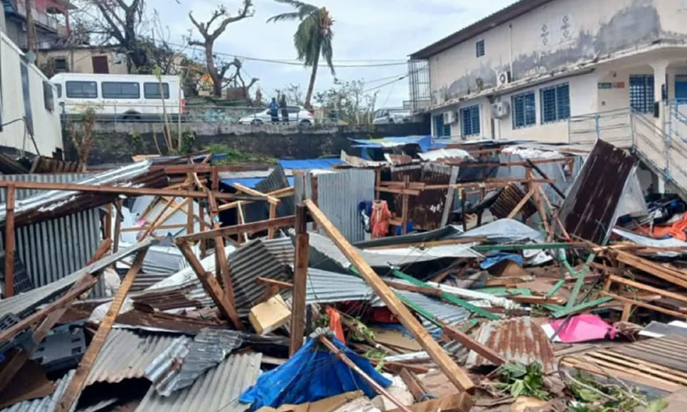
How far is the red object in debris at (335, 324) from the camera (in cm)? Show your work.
Endpoints: (328, 305), (345, 343)
True size ≈ 43.9 cm
Apparent size = √((345 − 328)² + (343 − 305)²) = 42 px
Focal length ≈ 570 px
Distance from the camera = focal length × true size ÷ apparent size = 570 × 43.9 ÷ 42 = 595.8 cm
